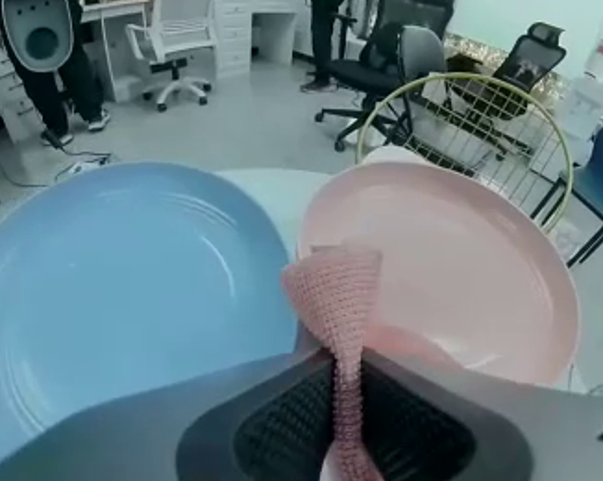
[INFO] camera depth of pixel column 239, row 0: 6.2 ft
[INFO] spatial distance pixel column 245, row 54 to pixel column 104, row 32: 4.0 ft
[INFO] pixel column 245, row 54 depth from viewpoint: 7.5 ft
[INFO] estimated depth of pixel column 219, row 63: 7.1 ft
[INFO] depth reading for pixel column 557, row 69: 5.1 ft
